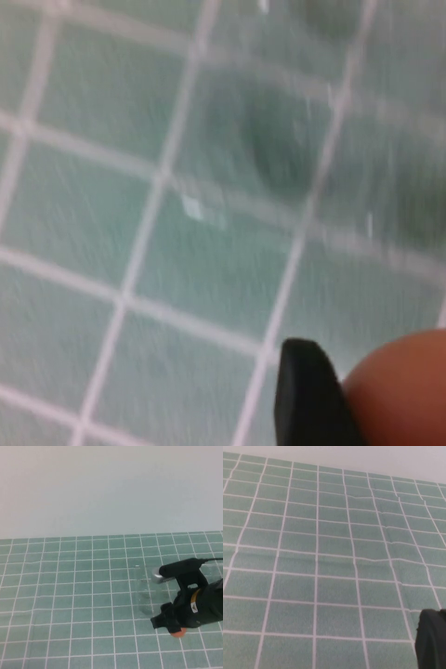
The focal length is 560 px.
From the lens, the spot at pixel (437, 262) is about 18.8 cm away.
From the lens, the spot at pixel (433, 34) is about 18.7 cm away.
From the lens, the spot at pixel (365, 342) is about 18.7 cm away.
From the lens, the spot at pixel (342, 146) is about 18.7 cm away.
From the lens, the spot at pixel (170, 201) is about 18.8 cm away.
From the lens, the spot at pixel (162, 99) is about 18.8 cm away.
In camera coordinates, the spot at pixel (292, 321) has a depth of 18.7 cm.
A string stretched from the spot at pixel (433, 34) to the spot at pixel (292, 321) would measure 10.4 cm.
